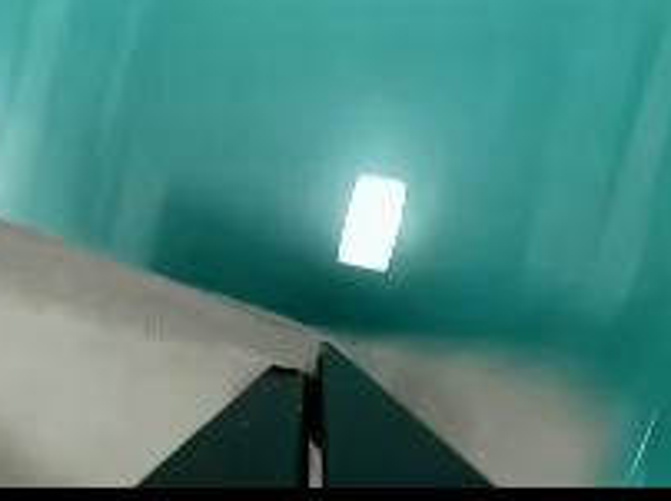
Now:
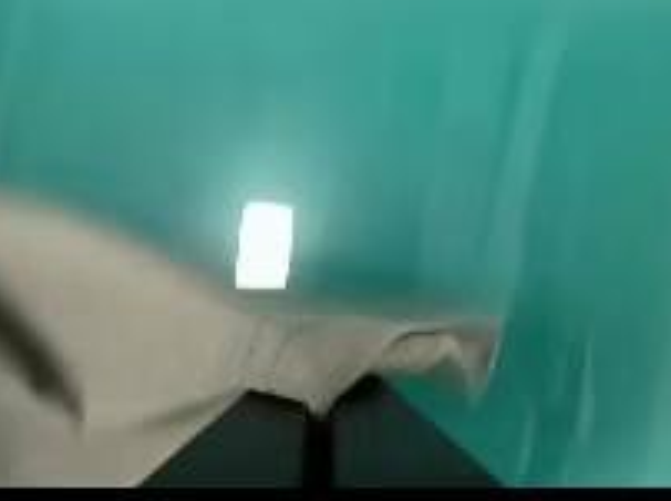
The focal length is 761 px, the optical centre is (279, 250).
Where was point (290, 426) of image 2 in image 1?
on the gripper
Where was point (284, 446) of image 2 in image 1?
on the gripper
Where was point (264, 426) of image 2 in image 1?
on the gripper
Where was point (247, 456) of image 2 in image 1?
on the gripper
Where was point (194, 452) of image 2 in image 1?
on the gripper
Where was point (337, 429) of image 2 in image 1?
on the gripper
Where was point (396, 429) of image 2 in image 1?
on the gripper
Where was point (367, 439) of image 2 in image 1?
on the gripper
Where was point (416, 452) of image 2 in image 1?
on the gripper
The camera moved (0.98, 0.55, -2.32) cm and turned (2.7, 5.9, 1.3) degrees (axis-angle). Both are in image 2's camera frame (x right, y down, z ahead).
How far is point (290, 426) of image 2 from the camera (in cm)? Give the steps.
Same point in image 1: it moves with the camera, so can't triangulate
Depth ≈ 12.4 cm
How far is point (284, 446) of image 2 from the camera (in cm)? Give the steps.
Same point in image 1: it moves with the camera, so can't triangulate
Depth ≈ 11.7 cm
